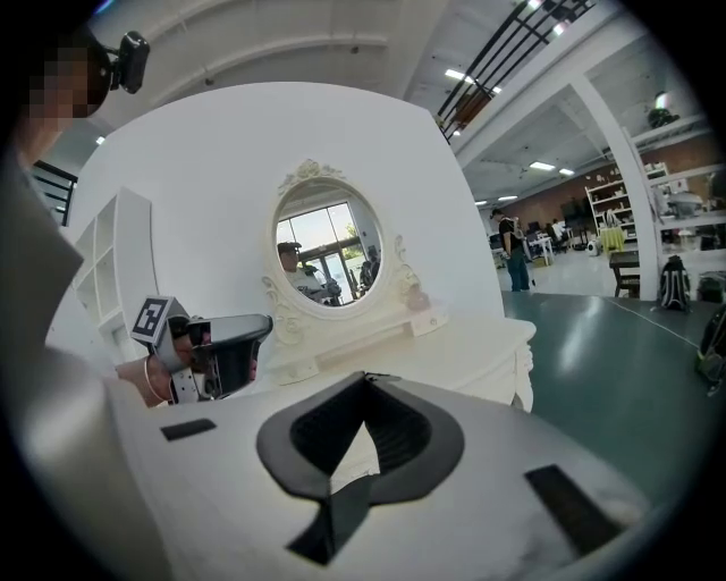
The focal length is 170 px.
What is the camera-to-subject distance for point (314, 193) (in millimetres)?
725

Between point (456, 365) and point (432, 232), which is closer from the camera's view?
point (456, 365)

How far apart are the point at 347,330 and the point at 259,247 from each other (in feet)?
1.685

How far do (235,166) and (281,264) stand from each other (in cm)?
59.1

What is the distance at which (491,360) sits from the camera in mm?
345

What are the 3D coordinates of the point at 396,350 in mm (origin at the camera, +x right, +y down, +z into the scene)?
(114, 224, 583)

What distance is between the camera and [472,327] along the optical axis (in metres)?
0.549

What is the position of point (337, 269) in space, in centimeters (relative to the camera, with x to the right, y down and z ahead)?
(-12.0, -7.9, 74.4)

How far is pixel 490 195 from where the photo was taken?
3.761 metres

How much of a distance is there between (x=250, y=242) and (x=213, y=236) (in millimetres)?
212

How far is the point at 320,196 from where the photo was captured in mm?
730

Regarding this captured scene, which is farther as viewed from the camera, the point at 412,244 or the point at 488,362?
the point at 412,244

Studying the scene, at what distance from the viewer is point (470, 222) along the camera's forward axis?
2.810ft

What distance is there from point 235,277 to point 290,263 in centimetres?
25.5

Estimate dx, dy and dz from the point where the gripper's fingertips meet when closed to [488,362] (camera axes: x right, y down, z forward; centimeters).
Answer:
(30.8, 13.0, 23.7)

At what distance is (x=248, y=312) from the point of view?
2.111ft

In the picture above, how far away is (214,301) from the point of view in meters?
0.628

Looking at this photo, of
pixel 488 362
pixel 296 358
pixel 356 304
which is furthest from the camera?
pixel 356 304

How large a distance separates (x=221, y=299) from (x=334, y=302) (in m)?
0.514

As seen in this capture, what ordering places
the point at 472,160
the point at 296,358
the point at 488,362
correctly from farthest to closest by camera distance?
the point at 472,160 > the point at 296,358 > the point at 488,362

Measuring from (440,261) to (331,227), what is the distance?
543mm

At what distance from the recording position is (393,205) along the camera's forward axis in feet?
2.430

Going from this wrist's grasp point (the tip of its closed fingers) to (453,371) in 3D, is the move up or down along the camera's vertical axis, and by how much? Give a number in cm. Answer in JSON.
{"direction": "down", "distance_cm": 15.3}

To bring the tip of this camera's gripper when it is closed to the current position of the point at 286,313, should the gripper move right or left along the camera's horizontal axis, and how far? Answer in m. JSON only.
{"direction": "left", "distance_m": 0.316}

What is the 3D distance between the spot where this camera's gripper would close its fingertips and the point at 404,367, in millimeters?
416

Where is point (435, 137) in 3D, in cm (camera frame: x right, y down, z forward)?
(45.0, -95.6, 83.8)

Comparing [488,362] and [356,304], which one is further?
[356,304]
